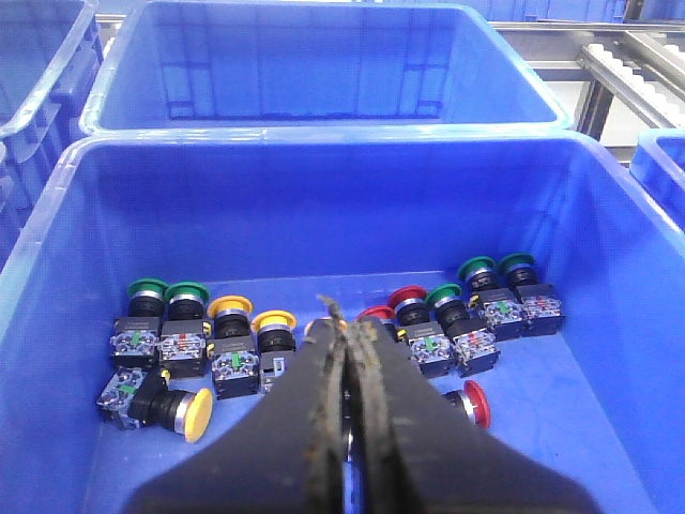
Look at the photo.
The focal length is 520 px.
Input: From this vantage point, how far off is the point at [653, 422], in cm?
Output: It's roughly 37.6 cm from the lens.
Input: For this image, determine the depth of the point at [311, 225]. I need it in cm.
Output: Estimated at 47.3 cm.
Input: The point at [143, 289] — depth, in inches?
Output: Roughly 17.7 in from the viewpoint.
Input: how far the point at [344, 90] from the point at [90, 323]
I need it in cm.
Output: 48.1 cm
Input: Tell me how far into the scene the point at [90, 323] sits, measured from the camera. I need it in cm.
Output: That's 38.2 cm.
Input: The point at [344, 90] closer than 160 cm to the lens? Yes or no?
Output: Yes
